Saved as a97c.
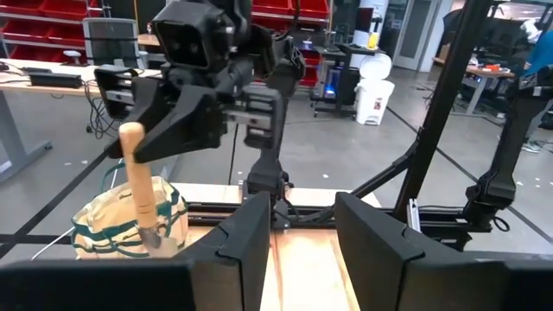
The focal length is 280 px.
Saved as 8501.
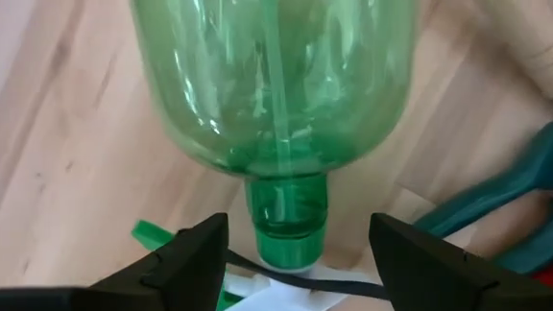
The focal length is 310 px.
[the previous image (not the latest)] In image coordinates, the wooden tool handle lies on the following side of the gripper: left.
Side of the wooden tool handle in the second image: right.
